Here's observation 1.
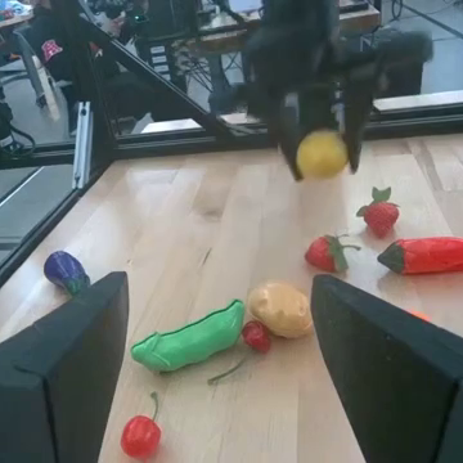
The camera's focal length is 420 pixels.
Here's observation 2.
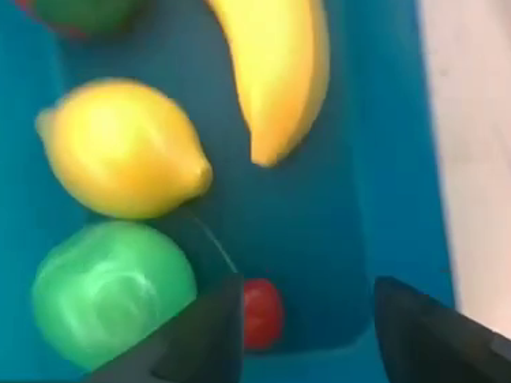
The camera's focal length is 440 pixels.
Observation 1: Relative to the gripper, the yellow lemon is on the right.
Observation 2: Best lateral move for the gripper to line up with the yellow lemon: left.
